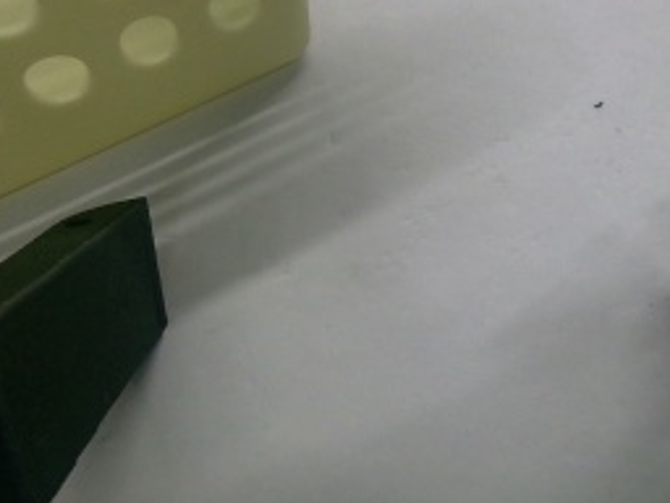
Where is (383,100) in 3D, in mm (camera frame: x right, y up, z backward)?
(10, 30, -113)

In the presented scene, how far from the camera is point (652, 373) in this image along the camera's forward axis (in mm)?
89

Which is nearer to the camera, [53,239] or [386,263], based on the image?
[53,239]

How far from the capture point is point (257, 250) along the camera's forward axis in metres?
0.103

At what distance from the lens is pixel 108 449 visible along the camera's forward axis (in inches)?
3.62

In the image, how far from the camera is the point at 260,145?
0.111m

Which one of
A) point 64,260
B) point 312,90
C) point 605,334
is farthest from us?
point 312,90

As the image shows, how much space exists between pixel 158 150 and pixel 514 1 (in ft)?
0.271

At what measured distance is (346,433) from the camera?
90 mm

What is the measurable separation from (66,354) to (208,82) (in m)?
0.062

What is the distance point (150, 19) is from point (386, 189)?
49mm

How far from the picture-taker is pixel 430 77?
0.115m

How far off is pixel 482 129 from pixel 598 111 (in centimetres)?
2.4

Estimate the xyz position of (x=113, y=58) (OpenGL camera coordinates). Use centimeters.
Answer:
(-3.6, 3.2, -9.7)

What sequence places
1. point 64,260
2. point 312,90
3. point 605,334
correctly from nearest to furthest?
1. point 64,260
2. point 605,334
3. point 312,90

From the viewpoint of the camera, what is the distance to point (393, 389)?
0.092m

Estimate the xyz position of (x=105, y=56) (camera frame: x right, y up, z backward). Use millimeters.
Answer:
(-37, 32, -96)

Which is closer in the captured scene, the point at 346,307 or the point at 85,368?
the point at 85,368

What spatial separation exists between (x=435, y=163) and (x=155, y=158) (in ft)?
0.175

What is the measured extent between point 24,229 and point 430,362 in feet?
0.252

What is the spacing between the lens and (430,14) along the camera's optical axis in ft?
0.398

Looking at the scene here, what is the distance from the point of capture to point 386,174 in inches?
4.20

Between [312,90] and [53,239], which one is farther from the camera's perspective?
[312,90]
